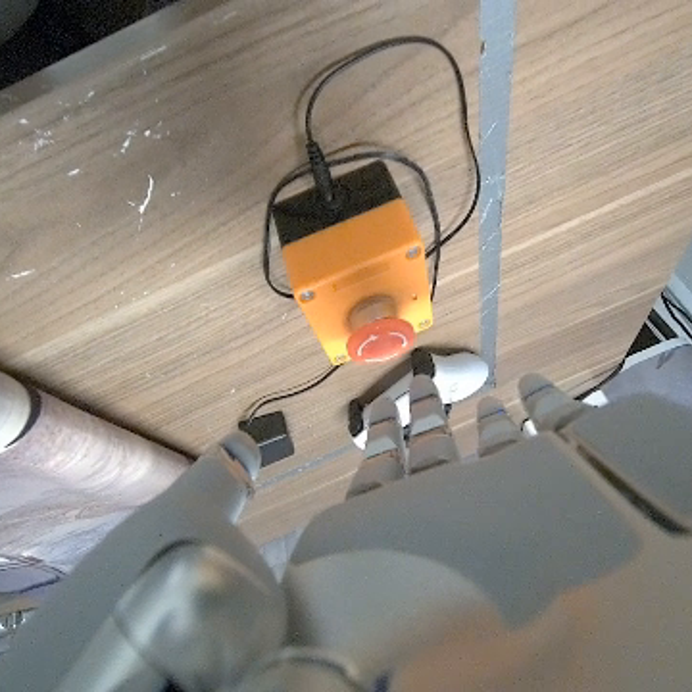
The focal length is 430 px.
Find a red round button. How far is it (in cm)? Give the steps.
Position in the image: (381, 345)
Edges: (349, 350), (411, 330)
Size in pixels = √((411 − 349)² + (350 − 330)²) = 65 px
Physical size ≈ 3.5 cm
Depth = focal length × physical size ÷ size in pixels = 430 × 3.5 ÷ 65 = 23.2 cm
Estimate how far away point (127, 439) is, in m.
0.35
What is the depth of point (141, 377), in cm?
32.7
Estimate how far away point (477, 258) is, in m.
0.34
